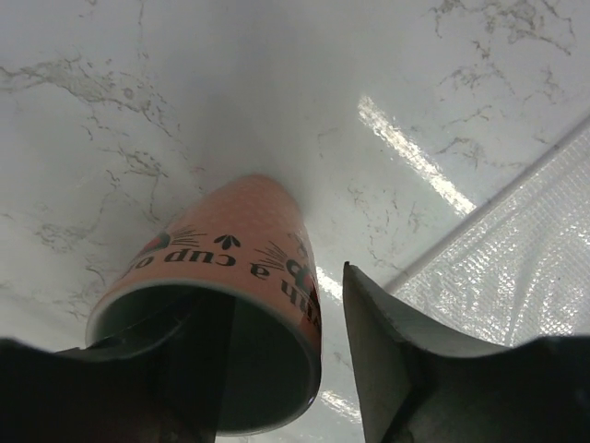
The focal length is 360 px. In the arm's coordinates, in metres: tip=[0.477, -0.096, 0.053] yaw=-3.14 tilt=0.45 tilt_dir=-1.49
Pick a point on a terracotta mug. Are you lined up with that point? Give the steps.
Terracotta mug: pixel (241, 246)
Spot straight below the gripper: (292, 233)
Gap right in the image ≈ -0.014 m
Gap up in the image ≈ 0.024 m, after correcting for the viewing angle (in raw pixels, the point is below the landing spot)
Image right, in the arm's axes = (cos(yaw), sin(yaw)) = (cos(-3.14), sin(-3.14)) = (-1.000, -0.002)
Image up, in the arm's axes = (-sin(yaw), cos(yaw)) = (0.002, -1.000)
Move = gap right · image right + gap up · image up = -0.014 · (-1.000, -0.002) + 0.024 · (0.002, -1.000) = (0.014, -0.024) m
New position = tip + move = (0.477, -0.096) + (0.014, -0.024) = (0.491, -0.120) m
Length of the move = √(0.014² + (-0.024)²) = 0.028 m
Lined up (within 0.02 m)? 0.028 ≥ 0.02, so no
